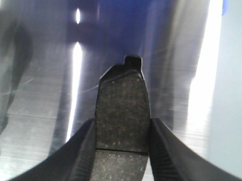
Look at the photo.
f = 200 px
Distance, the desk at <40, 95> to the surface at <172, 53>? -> approximately 18.8 centimeters
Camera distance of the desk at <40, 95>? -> approximately 26.9 centimeters
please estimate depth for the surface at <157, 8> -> approximately 26.0 centimeters
